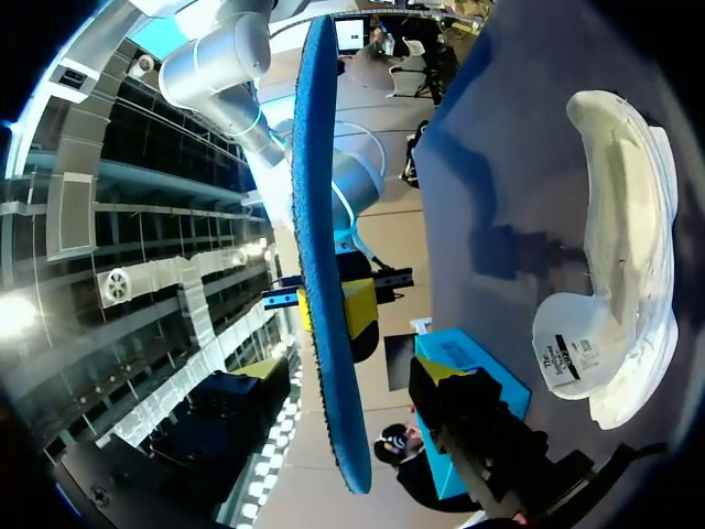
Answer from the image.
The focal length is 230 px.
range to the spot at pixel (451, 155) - 0.523 m.
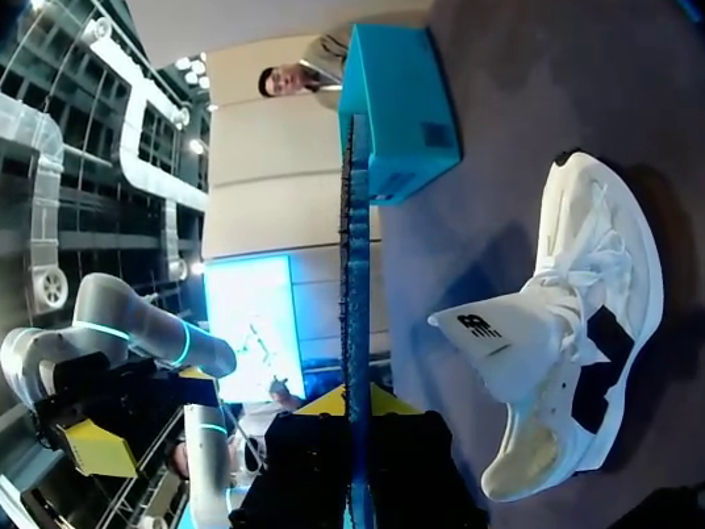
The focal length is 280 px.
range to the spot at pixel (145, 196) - 4.100 m.
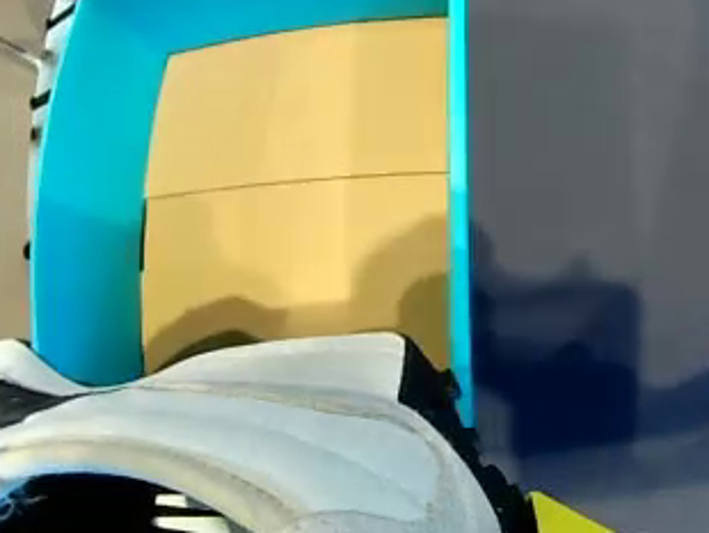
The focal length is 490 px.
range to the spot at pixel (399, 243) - 0.375 m.
